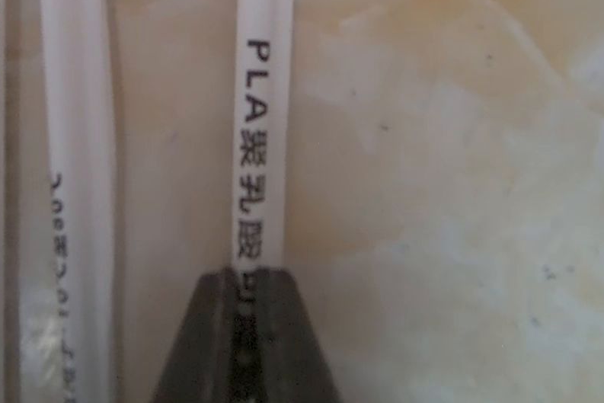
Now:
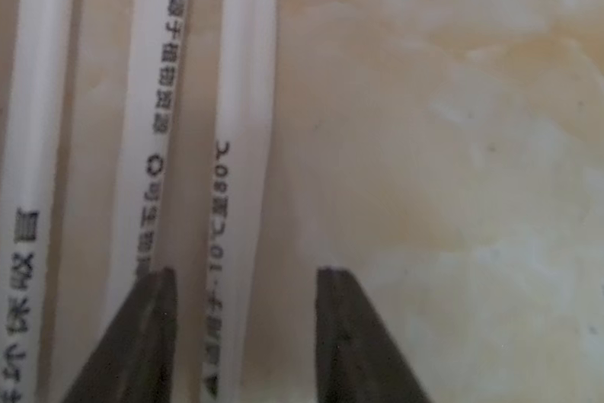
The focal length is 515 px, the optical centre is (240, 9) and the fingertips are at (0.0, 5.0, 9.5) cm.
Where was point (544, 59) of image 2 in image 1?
[437, 12]
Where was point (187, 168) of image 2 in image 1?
[27, 207]
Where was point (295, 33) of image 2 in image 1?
[136, 36]
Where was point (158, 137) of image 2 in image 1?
out of view
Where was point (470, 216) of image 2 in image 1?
[366, 210]
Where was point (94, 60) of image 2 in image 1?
out of view
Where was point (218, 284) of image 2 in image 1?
[67, 332]
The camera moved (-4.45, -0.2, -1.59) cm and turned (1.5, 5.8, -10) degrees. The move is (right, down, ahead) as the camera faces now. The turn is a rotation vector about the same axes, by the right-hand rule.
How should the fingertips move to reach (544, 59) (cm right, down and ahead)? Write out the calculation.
Same point in image 1: (437, 12)
Lens distortion: small
Corrected for the turn = (437, 12) rotated by (-1.5, -5.8, 10) degrees = (375, 54)
Shift in x = 375 - 544 = -169 px
Pixels from centre = 375 - 240 = 135 px
Depth = (focal length * move right - pixels from centre * move ahead) / shift = (515 * (-4.45) - 135 * (-1.59)) / (-169) = (-2291.75 - (-214.65)) / (-169) = -2077.1 / (-169) = 12.3 cm
Right of the camera = (x - centre x) * depth / focal length = (544 - 240) * 12.3 / 515 = 7.3 cm
Down from the camera = (y - centre y) * depth / focal length = (59 - 9) * 12.3 / 515 = 1.2 cm
Offset = (right, down, depth) - fingertips = (7.3, 1.2, 12.3) - (0.0, 5.0, 9.5) = (7.3, -3.8, 2.8) cm
Would the fingertips close on that exact spot? no
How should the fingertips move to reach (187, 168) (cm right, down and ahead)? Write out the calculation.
Same point in image 1: (27, 207)
Lens distortion: small
Corrected for the turn = (27, 207) rotated by (-1.5, -5.8, 10) degrees = (-74, 186)
Shift in x = -74 - 187 = -261 px
Pixels from centre = -74 - 240 = -314 px
Depth = (focal length * move right - pixels from centre * move ahead) / shift = (515 * (-4.45) - (-314) * (-1.59)) / (-261) = (-2291.75 - 499.26) / (-261) = -2791.01 / (-261) = 10.7 cm
Right of the camera: about -1.1 cm
Down from the camera: about 3.1 cm
Offset = (right, down, depth) - fingertips = (-1.1, 3.1, 10.7) - (0.0, 5.0, 9.5) = (-1.1, -1.9, 1.2) cm
Would the fingertips close on that exact spot? no
